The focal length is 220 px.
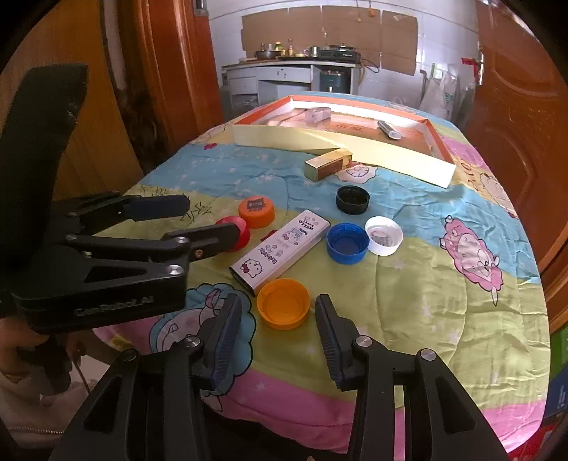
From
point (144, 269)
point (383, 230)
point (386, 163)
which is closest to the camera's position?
point (144, 269)

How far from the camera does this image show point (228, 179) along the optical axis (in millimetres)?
232

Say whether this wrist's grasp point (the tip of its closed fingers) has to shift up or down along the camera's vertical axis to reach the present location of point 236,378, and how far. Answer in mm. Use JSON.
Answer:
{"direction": "down", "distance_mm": 37}

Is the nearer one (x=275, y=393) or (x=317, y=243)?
(x=275, y=393)

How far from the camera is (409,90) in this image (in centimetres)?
138.3

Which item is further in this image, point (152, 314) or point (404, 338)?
point (404, 338)

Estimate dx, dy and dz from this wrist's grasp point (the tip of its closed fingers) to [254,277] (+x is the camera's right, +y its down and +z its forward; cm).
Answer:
(-1.7, -1.5, 0.7)

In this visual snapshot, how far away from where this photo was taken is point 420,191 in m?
0.200

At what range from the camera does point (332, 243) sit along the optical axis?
154 mm

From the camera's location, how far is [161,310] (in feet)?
0.254

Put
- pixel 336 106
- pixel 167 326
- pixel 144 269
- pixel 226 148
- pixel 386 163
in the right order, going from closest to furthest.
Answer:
1. pixel 144 269
2. pixel 167 326
3. pixel 386 163
4. pixel 226 148
5. pixel 336 106

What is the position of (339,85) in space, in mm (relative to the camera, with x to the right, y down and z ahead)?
(486, -1291, 1406)

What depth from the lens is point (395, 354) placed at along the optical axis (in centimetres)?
7.1

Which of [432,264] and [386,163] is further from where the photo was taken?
[386,163]

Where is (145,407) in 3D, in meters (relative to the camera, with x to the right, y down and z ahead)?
(-0.048, 0.058, 0.049)

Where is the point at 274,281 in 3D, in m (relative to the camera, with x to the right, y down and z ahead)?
(-0.003, 0.023, 0.131)

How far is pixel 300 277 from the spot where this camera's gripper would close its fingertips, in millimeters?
24

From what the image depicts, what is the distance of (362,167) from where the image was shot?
0.741ft

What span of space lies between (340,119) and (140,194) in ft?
1.171

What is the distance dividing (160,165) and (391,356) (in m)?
0.348

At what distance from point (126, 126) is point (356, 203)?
1.069 ft

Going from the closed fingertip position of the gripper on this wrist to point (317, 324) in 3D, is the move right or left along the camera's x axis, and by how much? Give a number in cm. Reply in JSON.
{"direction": "right", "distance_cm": 1.9}

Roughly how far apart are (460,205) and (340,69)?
175.1 cm

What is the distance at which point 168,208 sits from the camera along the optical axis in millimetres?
166

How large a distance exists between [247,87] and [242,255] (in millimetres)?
2080

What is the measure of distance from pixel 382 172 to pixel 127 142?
346 mm

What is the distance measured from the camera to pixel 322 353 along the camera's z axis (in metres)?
0.109
